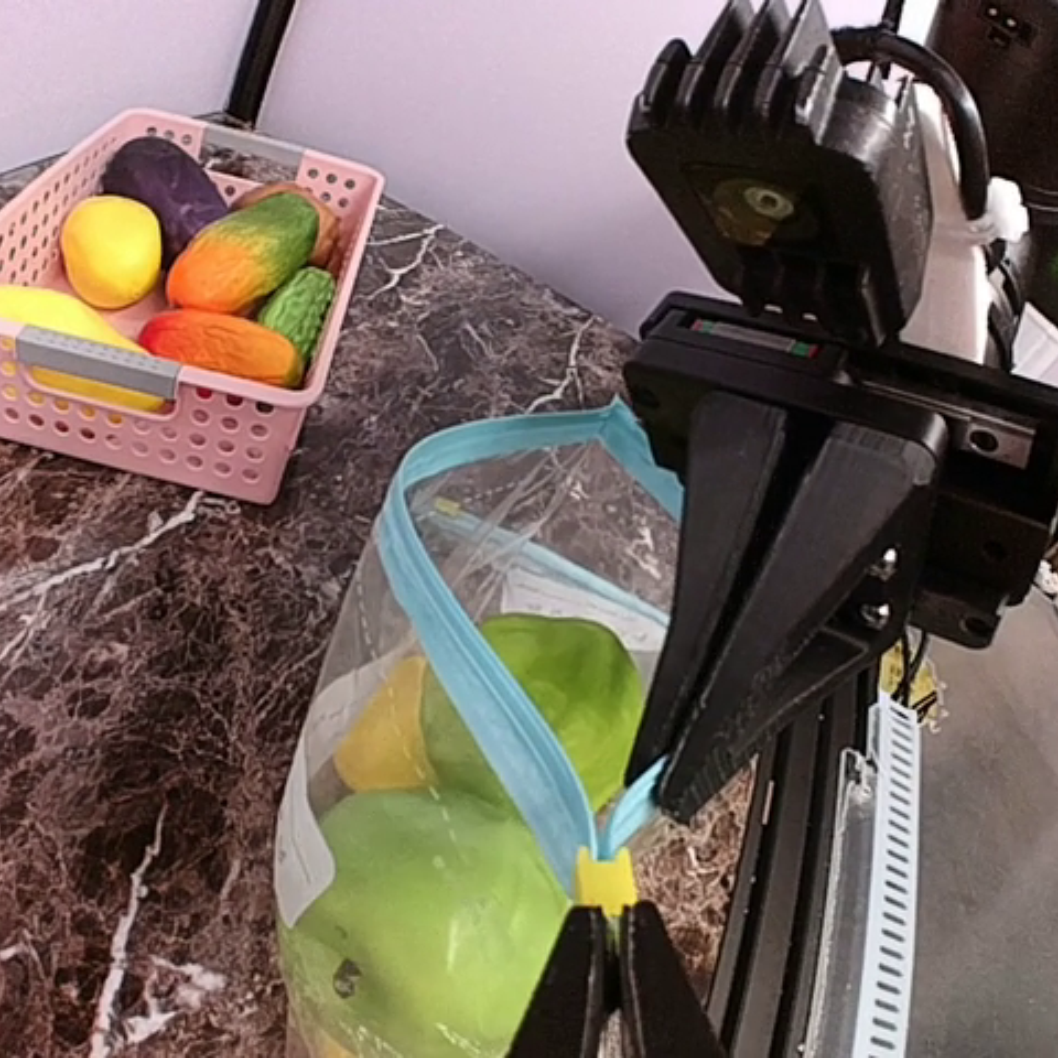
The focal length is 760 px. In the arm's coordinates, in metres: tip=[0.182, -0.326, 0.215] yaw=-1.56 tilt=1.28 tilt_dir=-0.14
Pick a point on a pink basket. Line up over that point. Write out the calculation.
Pink basket: at (221, 435)
Going straight down, the gripper lands at: (445, 1019)
Gap right in the image ≈ -0.122 m
Gap up in the image ≈ 0.236 m
Image right, in the arm's axes = (cos(yaw), sin(yaw)) = (cos(-1.56), sin(-1.56)) = (0.011, -1.000)
Image up, in the arm's axes = (-sin(yaw), cos(yaw)) = (1.000, 0.011)
Move = gap right × image right + gap up × image up = -0.122 × (0.011, -1.000) + 0.236 × (1.000, 0.011) = (0.235, 0.125) m
Goal = tip + move = (0.182, -0.326) + (0.235, 0.125) = (0.417, -0.201) m
Distance to move = √(0.235² + 0.125²) = 0.266 m
Lined up before moving (within 0.02 m)? 0.266 ≥ 0.02, so no
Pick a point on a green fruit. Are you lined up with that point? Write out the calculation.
Green fruit: at (574, 666)
Going straight down, the gripper lands at: (445, 1019)
Gap right in the image ≈ 0.022 m
Gap up in the image ≈ 0.097 m
Image right, in the arm's axes = (cos(yaw), sin(yaw)) = (cos(-1.56), sin(-1.56)) = (0.011, -1.000)
Image up, in the arm's axes = (-sin(yaw), cos(yaw)) = (1.000, 0.011)
Move = gap right × image right + gap up × image up = 0.022 × (0.011, -1.000) + 0.097 × (1.000, 0.011) = (0.097, -0.021) m
Goal = tip + move = (0.182, -0.326) + (0.097, -0.021) = (0.279, -0.347) m
Distance to move = √(0.097² + (-0.021)²) = 0.099 m
Lined up (within 0.02 m)? 0.099 ≥ 0.02, so no
